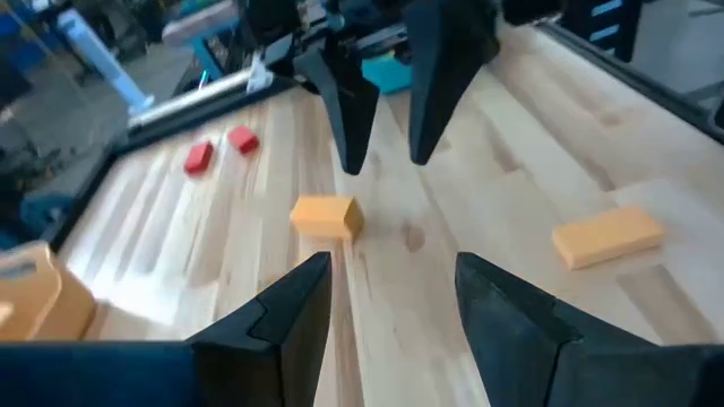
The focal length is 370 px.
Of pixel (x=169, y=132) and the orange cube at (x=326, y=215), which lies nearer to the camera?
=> orange cube at (x=326, y=215)
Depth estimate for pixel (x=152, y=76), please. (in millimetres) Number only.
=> 3929
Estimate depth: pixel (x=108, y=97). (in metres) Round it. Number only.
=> 4.11
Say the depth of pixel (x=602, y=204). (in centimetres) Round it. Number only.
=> 28
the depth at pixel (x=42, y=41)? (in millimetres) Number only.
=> 4401
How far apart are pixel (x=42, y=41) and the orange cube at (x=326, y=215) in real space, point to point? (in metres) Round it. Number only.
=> 5.96
